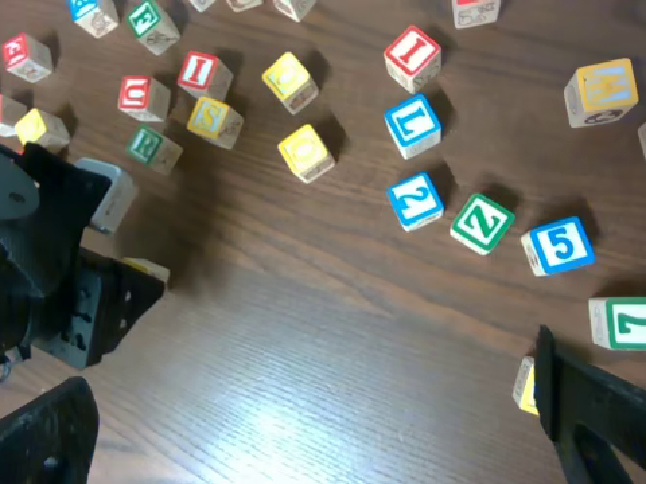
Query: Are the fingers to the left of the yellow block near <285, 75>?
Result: No
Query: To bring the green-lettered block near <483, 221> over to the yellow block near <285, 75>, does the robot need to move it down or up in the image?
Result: up
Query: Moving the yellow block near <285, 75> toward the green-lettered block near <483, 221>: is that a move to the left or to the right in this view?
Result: right
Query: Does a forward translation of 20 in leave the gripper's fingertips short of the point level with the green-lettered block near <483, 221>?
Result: No
